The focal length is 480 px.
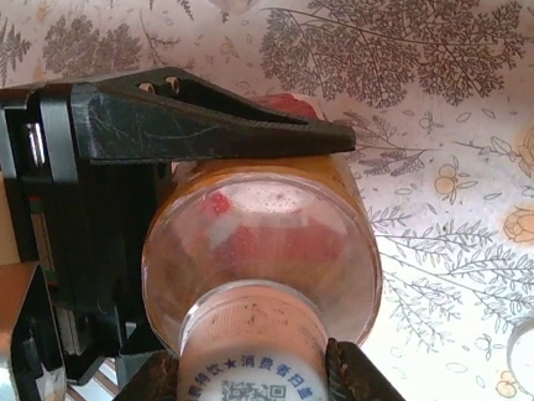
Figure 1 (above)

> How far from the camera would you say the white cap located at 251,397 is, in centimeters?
8.8 cm
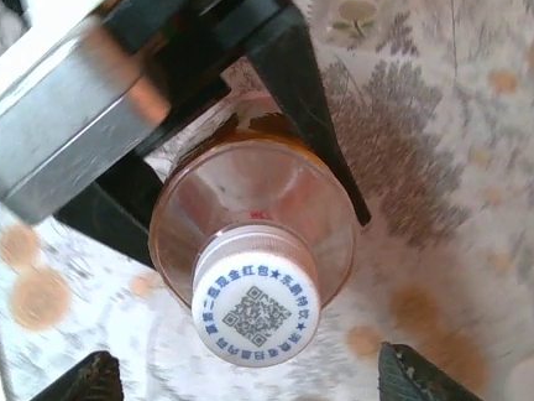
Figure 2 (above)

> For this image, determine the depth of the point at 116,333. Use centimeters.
29.9 cm
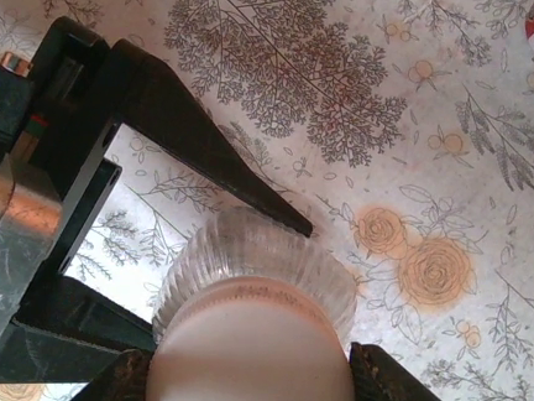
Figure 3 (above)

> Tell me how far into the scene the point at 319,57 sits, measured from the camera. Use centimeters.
29.0 cm
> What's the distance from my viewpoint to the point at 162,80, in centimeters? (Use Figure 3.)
13.9 cm
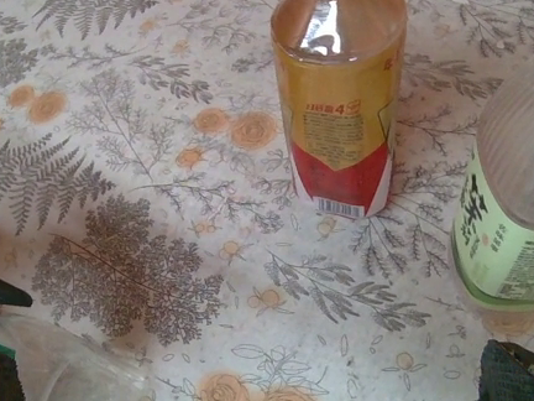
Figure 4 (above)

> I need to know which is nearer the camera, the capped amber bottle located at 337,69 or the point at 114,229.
The capped amber bottle located at 337,69
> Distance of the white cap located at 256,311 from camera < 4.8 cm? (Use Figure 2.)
No
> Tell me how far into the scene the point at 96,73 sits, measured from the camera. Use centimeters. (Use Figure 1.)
39.5 cm
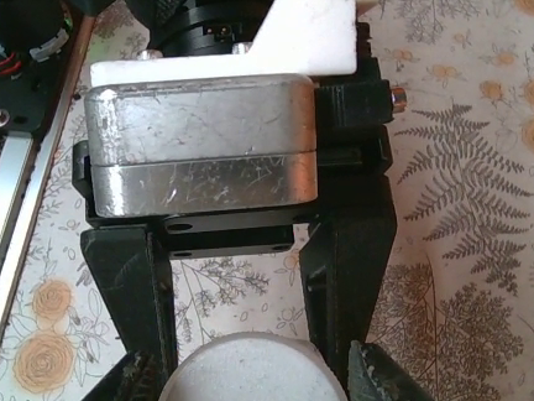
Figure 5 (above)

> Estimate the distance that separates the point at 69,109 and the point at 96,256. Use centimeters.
28.9 cm
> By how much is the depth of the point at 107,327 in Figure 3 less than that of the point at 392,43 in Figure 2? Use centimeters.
19.8 cm
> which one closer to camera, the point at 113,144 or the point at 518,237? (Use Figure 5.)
The point at 113,144
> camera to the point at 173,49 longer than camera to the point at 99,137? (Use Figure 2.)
Yes
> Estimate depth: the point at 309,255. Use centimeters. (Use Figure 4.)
32.2 cm
